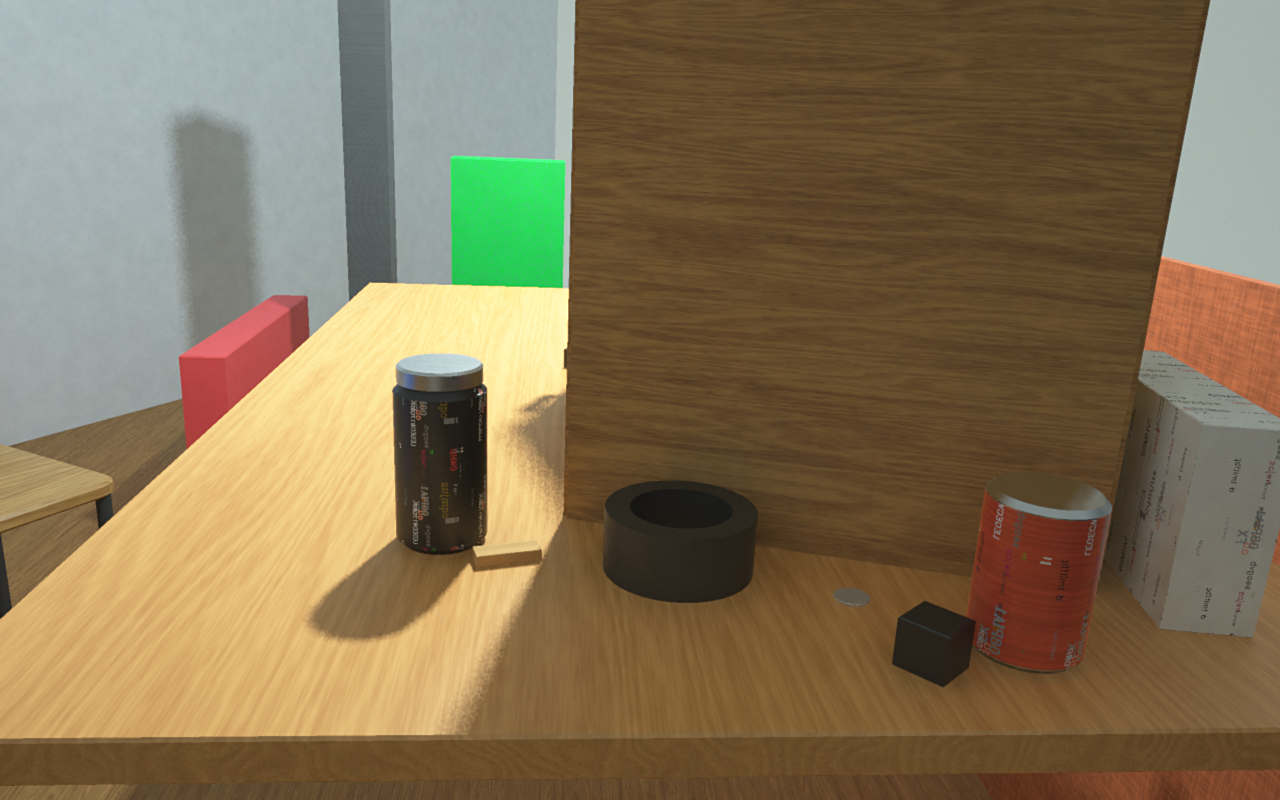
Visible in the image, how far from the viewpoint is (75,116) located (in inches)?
133.20

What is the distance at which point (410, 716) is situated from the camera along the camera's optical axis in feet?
1.791

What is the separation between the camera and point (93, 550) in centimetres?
72.5

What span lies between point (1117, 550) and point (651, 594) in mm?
368

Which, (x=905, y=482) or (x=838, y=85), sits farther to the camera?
(x=905, y=482)

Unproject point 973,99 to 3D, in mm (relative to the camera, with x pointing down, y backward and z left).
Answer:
(-201, -660, -223)

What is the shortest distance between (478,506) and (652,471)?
0.462 feet

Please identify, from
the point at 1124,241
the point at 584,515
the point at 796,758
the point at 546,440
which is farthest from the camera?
the point at 546,440

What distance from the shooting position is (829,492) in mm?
756

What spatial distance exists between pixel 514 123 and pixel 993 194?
5345 mm

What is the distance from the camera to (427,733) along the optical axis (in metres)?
0.532

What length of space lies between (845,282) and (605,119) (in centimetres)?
21.2

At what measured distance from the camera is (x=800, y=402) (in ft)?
2.440

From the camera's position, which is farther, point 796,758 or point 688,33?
point 688,33

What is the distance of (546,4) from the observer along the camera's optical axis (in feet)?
19.080

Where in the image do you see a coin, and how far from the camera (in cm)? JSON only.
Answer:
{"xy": [851, 597], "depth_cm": 70.1}

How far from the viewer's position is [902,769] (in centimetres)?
55.8

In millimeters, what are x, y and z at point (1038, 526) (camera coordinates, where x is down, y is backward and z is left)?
(76, -590, -238)
